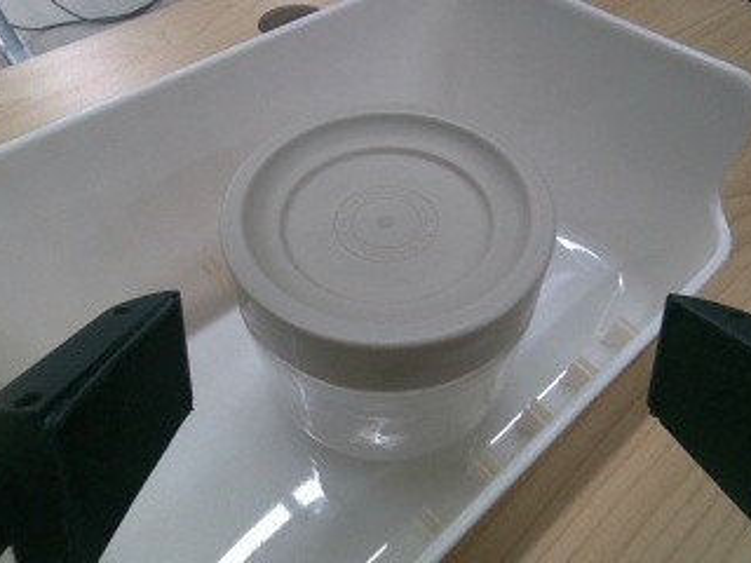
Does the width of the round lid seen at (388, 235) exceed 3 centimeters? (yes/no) Yes
